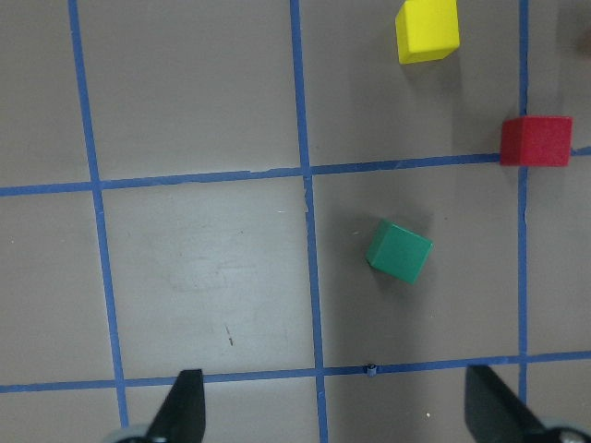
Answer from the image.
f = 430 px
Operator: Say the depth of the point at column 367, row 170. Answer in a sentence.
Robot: Looking through the camera, the point at column 367, row 170 is about 47.4 cm away.
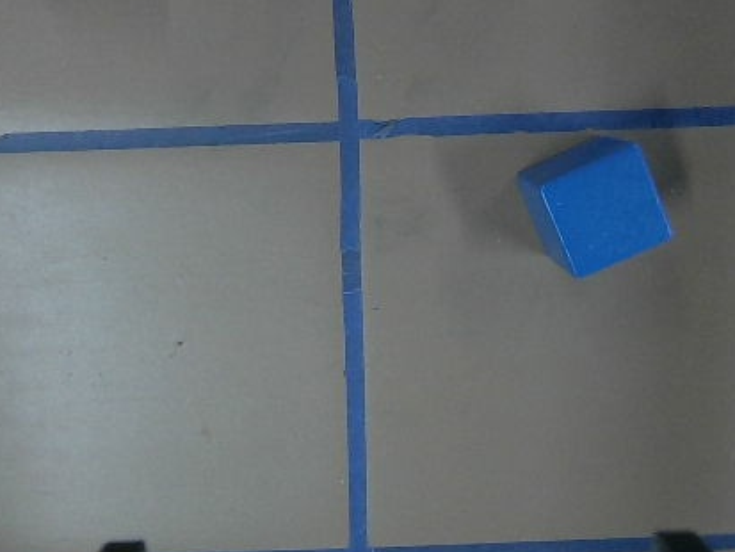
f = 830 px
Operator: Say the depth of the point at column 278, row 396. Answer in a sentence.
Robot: Looking through the camera, the point at column 278, row 396 is about 44.9 cm away.
